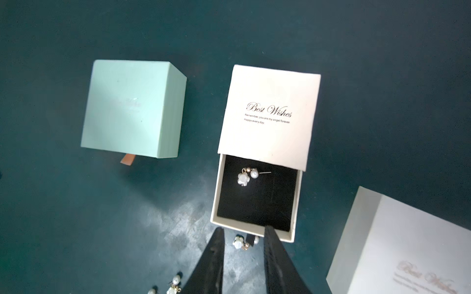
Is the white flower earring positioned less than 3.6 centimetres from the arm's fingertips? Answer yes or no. No
